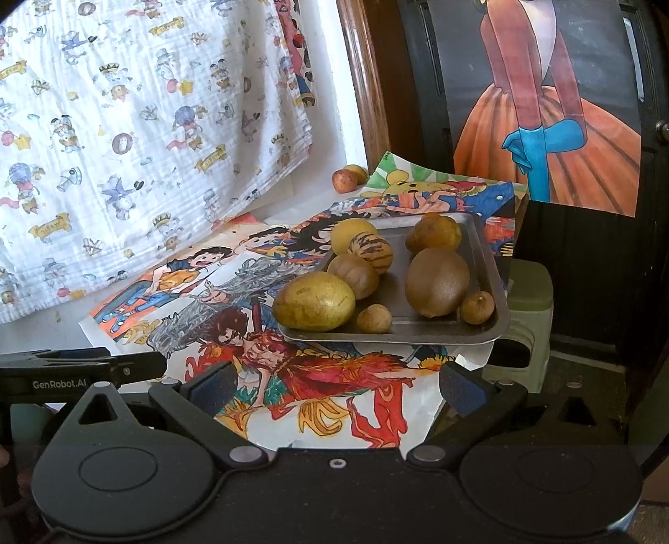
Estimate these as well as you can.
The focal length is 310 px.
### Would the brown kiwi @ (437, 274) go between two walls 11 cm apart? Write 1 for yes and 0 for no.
1

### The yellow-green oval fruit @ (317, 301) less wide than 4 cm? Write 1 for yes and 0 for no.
0

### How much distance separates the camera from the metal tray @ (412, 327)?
I'd estimate 26.3 cm.

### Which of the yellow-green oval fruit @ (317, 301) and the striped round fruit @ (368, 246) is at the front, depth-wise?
The yellow-green oval fruit is closest.

